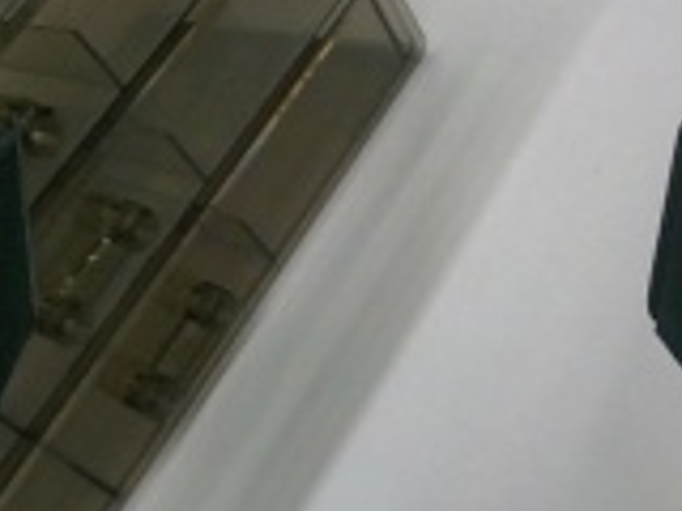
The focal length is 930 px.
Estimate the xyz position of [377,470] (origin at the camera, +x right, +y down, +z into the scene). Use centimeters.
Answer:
(0.7, 4.6, 20.2)

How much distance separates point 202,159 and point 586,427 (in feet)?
0.341

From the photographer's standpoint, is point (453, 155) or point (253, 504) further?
point (453, 155)

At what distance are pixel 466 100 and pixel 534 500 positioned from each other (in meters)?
0.116

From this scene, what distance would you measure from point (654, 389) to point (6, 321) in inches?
5.26

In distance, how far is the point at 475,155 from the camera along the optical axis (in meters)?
0.243

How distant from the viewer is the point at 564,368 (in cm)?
19.7

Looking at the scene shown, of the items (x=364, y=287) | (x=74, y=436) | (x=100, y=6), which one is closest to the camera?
(x=100, y=6)

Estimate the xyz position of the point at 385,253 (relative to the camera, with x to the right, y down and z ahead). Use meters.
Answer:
(0.011, -0.001, 0.237)

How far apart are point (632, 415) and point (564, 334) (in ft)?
0.077

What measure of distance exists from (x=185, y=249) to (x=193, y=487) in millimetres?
57

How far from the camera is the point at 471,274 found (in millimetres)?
221

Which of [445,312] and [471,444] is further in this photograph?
[445,312]

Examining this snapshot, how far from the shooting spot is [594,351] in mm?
197

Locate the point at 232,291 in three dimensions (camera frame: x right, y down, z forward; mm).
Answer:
(-28, 9, 234)

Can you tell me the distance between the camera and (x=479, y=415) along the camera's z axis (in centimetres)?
20.0

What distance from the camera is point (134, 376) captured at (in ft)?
0.712

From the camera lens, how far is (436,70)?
269mm

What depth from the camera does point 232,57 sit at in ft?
0.719

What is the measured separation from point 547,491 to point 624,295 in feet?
0.151

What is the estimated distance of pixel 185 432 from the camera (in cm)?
23.0

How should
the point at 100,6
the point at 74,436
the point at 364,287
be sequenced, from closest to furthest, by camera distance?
the point at 100,6 → the point at 74,436 → the point at 364,287

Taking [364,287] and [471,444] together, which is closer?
[471,444]
